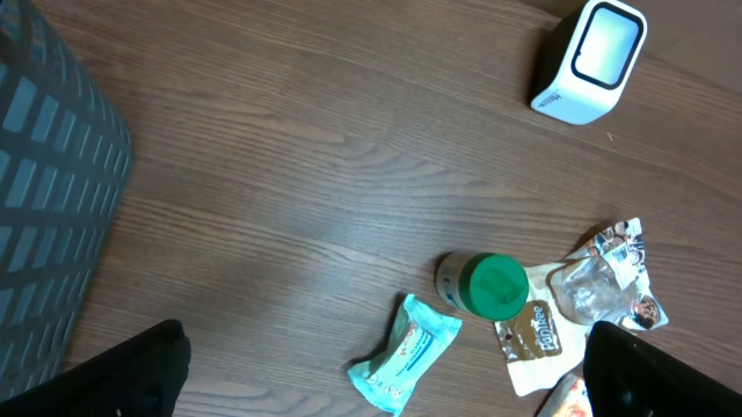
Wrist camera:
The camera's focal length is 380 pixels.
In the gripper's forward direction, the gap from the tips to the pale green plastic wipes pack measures 200 mm.
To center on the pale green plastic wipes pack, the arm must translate right.
